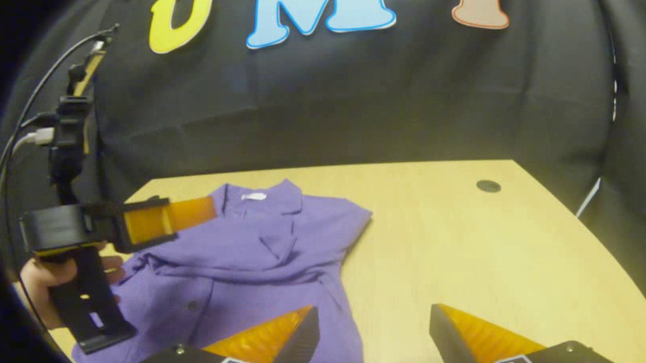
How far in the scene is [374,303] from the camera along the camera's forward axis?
0.849 ft

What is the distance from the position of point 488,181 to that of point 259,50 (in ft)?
2.061

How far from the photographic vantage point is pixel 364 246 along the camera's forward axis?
35.5cm

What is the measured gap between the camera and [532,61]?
0.394 metres

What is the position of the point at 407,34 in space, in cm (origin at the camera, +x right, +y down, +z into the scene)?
(16.0, -36.1, 44.4)

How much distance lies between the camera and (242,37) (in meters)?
0.533

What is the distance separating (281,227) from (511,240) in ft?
1.215

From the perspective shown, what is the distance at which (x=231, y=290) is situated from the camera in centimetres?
30.3

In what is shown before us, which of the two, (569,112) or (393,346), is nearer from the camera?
(393,346)

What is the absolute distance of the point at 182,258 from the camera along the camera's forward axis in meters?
0.338

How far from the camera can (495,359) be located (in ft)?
0.196

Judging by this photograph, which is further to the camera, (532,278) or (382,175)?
(382,175)

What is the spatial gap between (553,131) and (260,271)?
2.342 ft

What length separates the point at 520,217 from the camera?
0.330 meters

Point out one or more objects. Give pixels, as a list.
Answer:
- cable [41,118]

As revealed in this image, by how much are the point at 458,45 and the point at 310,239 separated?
0.540 m

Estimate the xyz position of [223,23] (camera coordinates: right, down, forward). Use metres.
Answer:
(-0.293, -0.469, 0.521)

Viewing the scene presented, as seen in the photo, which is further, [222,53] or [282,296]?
[222,53]
